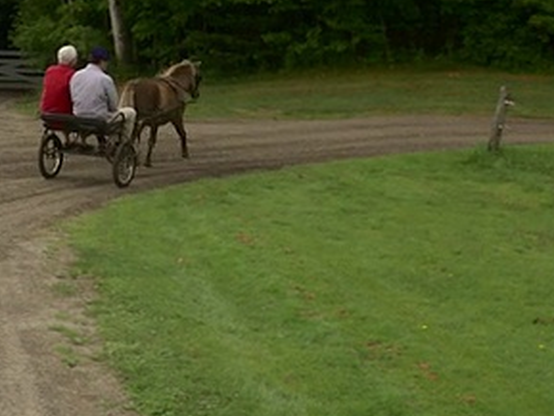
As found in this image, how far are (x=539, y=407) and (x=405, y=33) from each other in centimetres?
2689

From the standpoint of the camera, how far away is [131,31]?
100 feet

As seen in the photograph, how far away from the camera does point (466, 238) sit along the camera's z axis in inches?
474

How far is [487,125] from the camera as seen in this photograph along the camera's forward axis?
821 inches

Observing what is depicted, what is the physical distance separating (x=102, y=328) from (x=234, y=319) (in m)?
1.18

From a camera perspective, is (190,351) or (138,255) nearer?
(190,351)

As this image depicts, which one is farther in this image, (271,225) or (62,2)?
(62,2)

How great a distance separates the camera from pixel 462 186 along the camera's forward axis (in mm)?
15075

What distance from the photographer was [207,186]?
45.2 ft

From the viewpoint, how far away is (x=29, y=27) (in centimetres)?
2949

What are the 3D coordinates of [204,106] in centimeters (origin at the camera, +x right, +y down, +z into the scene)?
(-166, -231, 2361)

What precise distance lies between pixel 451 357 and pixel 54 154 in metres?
7.45

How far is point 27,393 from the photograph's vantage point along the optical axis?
640 centimetres

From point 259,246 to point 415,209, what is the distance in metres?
3.11

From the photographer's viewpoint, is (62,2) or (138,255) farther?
(62,2)

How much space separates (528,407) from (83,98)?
7.66 meters

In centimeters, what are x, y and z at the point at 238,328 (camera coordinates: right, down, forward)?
(-30, 94, 816)

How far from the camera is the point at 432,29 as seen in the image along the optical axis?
109 ft

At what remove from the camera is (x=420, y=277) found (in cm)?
1027

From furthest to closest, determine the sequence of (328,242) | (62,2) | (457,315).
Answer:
1. (62,2)
2. (328,242)
3. (457,315)

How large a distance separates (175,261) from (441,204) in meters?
4.93

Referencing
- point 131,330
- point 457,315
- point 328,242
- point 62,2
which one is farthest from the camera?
point 62,2

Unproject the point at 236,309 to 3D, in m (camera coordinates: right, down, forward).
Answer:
(-0.34, 0.84, 8.67)
